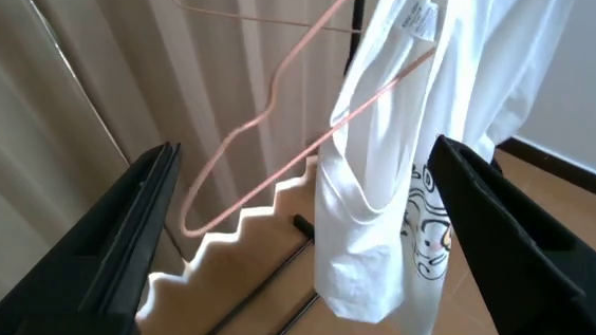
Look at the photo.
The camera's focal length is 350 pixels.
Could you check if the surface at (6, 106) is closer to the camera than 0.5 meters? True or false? False.
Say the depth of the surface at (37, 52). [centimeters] 60.2
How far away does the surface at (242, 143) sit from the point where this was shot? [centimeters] 111.9
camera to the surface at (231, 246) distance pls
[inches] 54.3
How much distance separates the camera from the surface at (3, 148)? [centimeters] 63.9
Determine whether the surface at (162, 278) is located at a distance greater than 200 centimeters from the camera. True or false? False.
